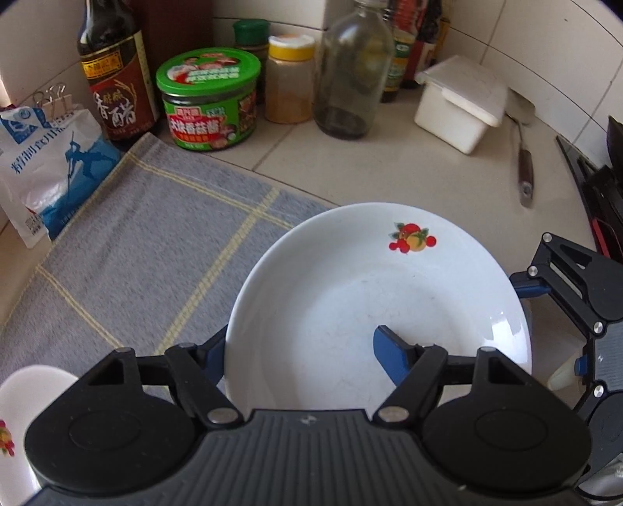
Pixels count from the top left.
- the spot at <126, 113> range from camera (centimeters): 22
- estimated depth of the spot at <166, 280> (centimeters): 20
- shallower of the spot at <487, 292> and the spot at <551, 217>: spot at <487, 292>
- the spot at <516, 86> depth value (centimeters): 46
